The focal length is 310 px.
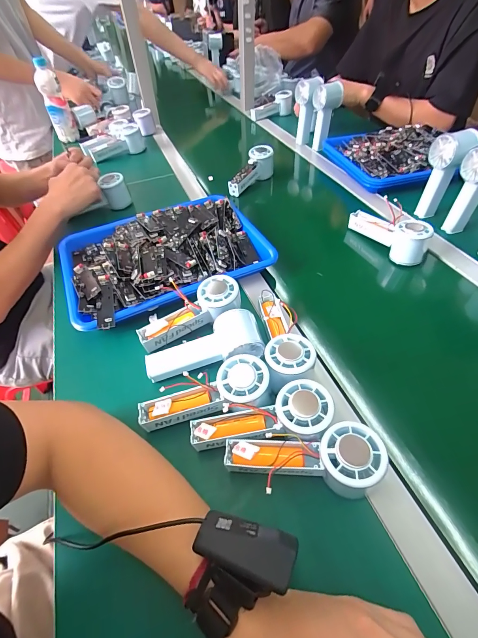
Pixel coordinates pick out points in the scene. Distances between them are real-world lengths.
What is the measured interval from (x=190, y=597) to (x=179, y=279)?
1.220 feet

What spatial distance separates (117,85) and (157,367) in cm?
111.6

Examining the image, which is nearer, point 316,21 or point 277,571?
point 277,571

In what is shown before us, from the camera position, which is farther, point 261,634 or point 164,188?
point 164,188

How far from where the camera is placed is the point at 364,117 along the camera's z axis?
93.9 cm

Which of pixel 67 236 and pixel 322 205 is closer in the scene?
pixel 67 236

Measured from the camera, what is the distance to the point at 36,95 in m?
1.000

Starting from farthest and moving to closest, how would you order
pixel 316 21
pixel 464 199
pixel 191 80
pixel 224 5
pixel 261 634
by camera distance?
pixel 224 5 > pixel 191 80 > pixel 316 21 > pixel 464 199 > pixel 261 634

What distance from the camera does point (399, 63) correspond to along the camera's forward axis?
96.7 centimetres

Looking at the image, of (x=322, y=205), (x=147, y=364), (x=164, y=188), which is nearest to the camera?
(x=147, y=364)

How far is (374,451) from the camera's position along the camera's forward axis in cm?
28.0

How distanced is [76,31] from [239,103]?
2.680ft

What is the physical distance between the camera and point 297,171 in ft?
3.138

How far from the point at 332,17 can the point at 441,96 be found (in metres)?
0.765

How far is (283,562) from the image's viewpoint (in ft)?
0.690

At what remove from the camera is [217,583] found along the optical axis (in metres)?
0.221

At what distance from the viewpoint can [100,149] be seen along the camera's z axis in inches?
35.21

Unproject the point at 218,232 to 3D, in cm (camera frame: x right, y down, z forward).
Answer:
(-3.7, -15.4, 55.5)

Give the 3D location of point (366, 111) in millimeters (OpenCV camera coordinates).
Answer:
(376, -613, 922)

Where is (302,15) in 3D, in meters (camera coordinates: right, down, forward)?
(0.284, -1.349, 1.385)

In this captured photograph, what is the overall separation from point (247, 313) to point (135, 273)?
0.184 metres

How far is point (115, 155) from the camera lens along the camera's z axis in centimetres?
90.7

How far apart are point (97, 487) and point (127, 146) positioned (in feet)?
3.087
